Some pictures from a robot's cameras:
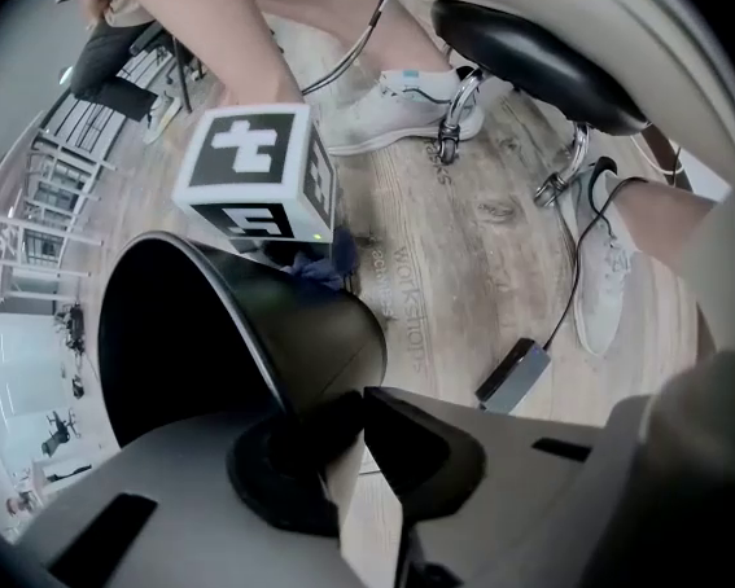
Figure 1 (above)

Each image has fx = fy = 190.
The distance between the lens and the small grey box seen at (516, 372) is 23.0cm.
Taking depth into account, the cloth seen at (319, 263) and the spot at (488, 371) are 28.7cm apart.
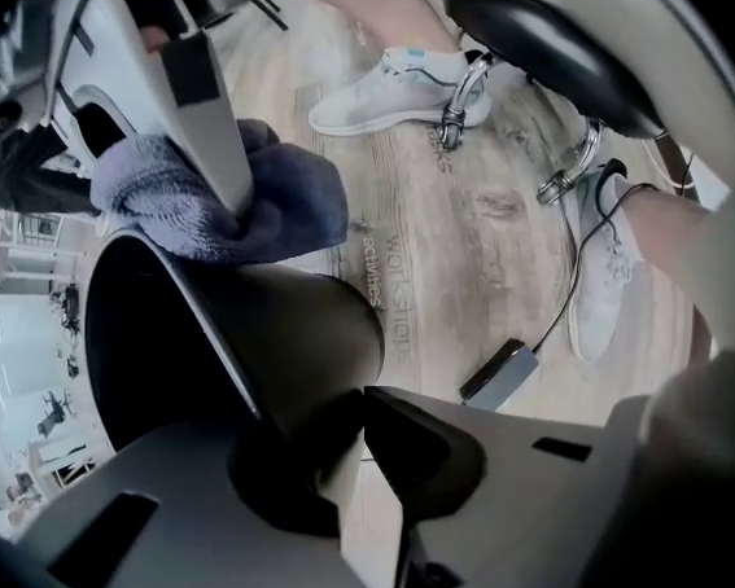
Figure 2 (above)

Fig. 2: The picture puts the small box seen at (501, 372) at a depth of 23.2cm.
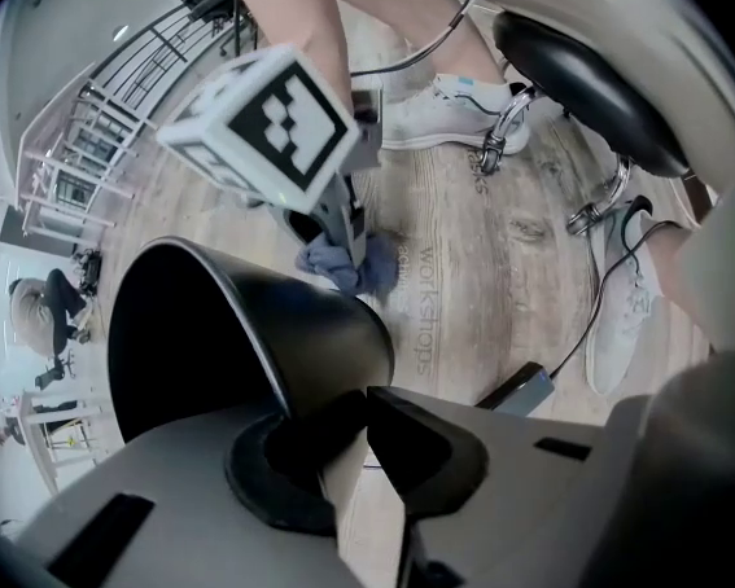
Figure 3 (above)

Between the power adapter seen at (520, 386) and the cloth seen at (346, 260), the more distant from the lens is the power adapter.
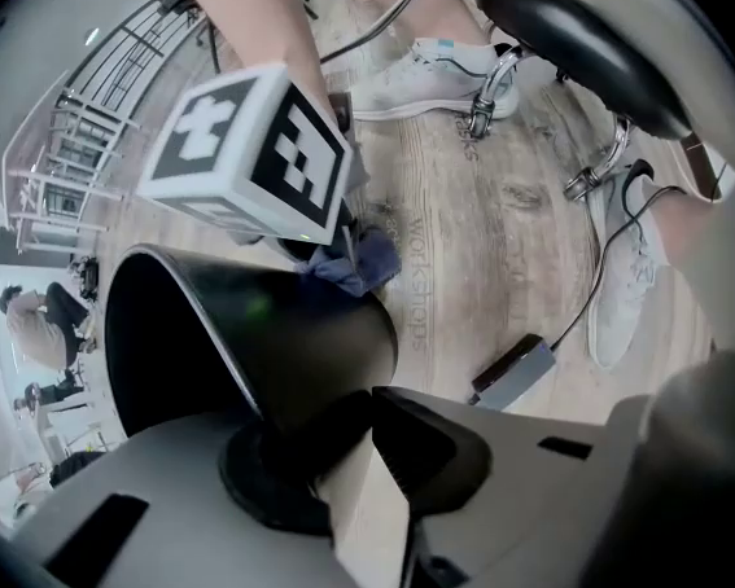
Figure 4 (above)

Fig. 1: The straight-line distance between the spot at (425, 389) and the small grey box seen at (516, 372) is 13.3cm.
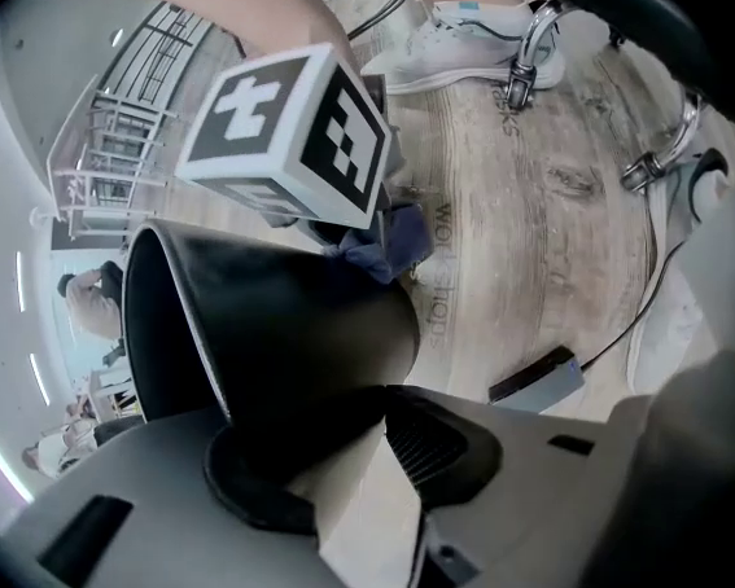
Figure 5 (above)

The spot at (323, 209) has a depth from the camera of 8.6cm.
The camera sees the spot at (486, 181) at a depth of 21.0cm.
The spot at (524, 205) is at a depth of 19.5cm.
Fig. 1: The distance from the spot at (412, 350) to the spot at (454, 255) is 15.6cm.
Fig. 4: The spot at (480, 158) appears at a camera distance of 25.2cm.
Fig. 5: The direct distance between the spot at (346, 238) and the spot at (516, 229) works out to 20.5cm.
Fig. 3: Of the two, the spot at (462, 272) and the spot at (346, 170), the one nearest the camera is the spot at (346, 170).
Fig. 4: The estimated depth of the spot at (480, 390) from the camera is 23.0cm.
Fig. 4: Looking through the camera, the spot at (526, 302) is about 24.4cm away.
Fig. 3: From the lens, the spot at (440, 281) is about 28.5cm away.
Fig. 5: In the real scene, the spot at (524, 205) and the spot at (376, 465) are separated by 49.3cm, point to point.
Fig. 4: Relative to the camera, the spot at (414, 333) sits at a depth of 27.7cm.
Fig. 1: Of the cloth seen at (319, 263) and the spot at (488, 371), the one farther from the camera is the spot at (488, 371).
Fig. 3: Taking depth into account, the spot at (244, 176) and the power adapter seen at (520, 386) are 35.2cm apart.
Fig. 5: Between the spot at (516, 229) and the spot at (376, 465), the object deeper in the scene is the spot at (376, 465).
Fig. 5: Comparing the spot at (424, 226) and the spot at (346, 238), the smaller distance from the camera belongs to the spot at (346, 238).
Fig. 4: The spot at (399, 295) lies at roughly 28.1cm from the camera.
